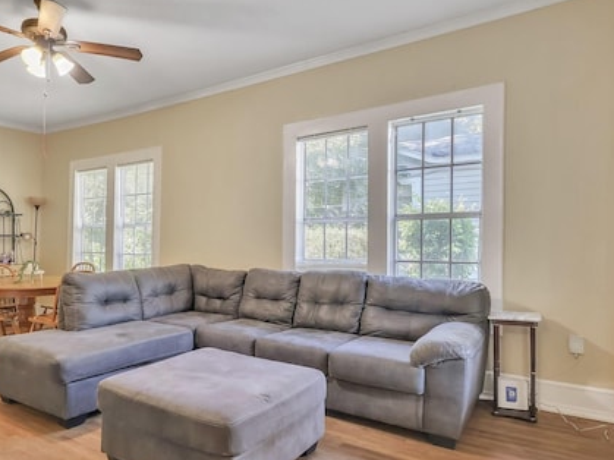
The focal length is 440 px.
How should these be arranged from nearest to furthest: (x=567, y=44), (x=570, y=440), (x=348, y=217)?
(x=570, y=440)
(x=567, y=44)
(x=348, y=217)

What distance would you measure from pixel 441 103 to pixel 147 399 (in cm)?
307

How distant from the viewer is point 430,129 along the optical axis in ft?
12.5

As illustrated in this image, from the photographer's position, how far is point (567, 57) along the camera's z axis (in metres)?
3.35

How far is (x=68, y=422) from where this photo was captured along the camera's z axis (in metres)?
2.60

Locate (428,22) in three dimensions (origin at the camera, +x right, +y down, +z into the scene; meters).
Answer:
(0.92, -1.62, 3.68)

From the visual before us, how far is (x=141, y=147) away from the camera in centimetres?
541

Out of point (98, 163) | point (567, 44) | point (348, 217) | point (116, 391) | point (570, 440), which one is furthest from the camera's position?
point (98, 163)

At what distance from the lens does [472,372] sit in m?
2.79

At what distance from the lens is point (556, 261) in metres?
3.32

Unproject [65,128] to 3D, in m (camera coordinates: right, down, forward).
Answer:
(-3.62, -1.52, 6.16)

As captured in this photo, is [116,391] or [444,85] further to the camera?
[444,85]

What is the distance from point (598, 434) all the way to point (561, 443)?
321 mm

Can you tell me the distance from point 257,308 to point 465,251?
1.78m

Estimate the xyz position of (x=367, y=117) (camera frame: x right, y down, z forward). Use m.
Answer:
(0.50, -0.97, 3.99)

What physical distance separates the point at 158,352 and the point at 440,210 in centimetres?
249

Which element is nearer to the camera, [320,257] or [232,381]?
[232,381]

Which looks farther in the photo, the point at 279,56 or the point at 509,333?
the point at 279,56

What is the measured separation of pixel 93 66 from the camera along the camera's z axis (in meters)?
4.14

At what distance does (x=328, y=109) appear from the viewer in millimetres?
4192

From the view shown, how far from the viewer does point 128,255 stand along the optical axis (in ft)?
18.3

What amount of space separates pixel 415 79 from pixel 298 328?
2.27 metres

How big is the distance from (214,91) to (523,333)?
147 inches
